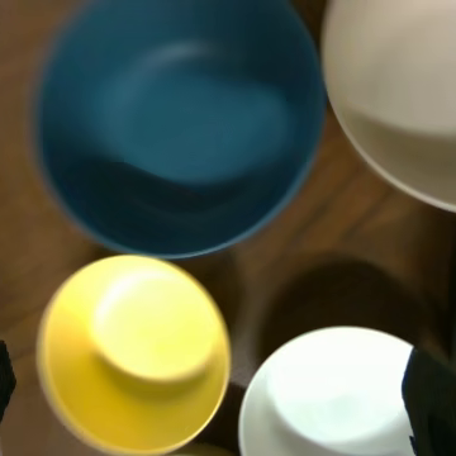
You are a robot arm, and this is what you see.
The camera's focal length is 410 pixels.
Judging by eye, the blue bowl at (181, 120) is 11.2in from the camera.
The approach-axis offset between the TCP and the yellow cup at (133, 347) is 6.2in.
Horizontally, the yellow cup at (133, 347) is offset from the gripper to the left.
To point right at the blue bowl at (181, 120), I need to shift 0.6in to the left and 0.8in up.
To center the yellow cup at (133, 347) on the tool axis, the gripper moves 1.9in to the left and 5.0in down.
